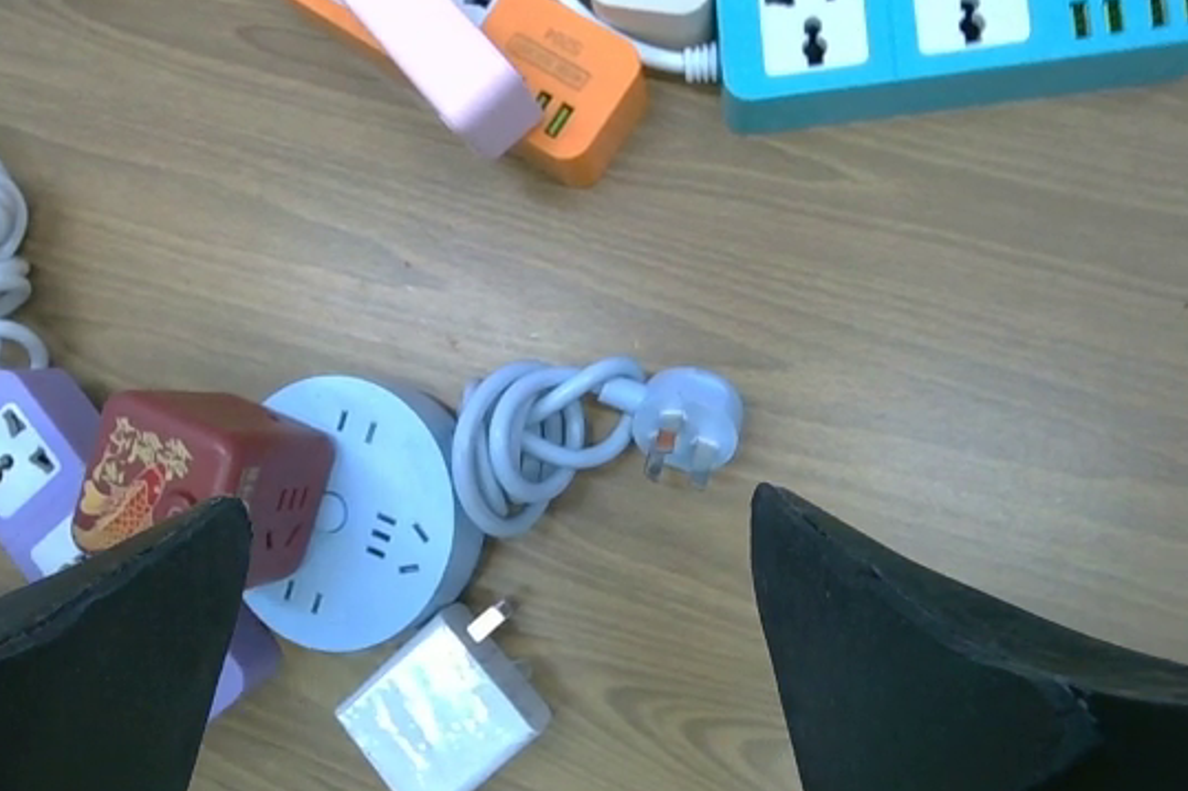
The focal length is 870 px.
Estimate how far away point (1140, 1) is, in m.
0.27
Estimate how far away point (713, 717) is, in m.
0.31
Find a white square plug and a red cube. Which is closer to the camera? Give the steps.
White square plug: pixel (450, 710), depth ≈ 30.3 cm
Red cube: pixel (173, 448), depth ≈ 26.6 cm
Depths: 26.6 < 30.3
Answer: red cube
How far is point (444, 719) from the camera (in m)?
0.30
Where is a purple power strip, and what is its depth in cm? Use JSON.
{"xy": [16, 446], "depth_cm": 33.2}
